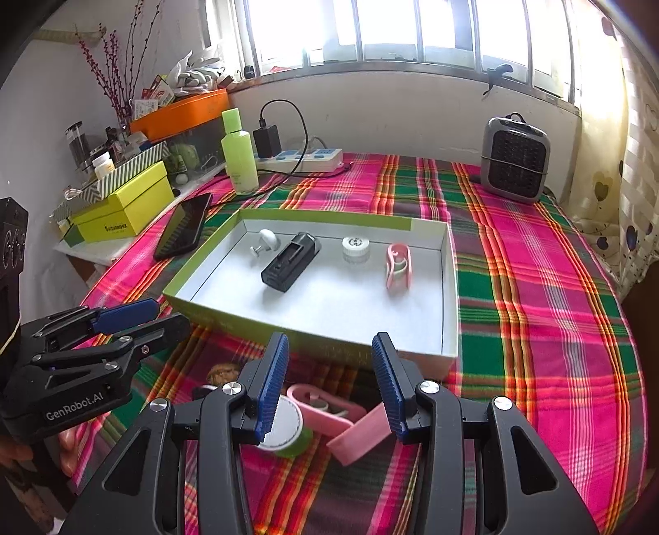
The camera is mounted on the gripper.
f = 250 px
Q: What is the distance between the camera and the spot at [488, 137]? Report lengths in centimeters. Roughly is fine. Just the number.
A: 29
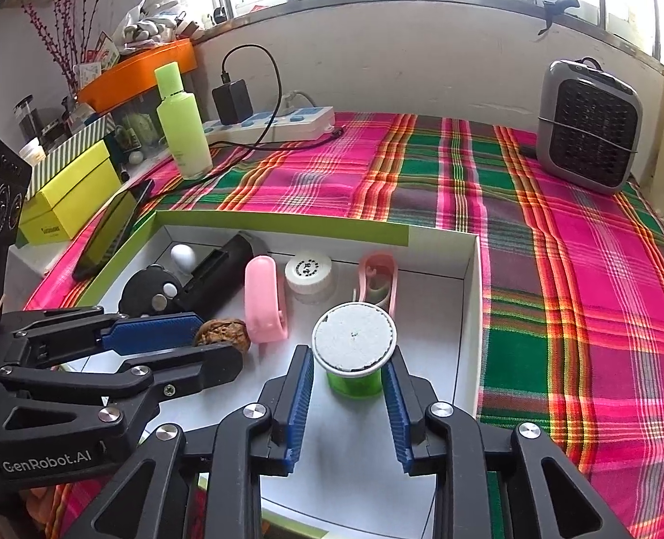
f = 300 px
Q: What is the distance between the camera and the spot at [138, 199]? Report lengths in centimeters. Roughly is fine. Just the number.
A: 30
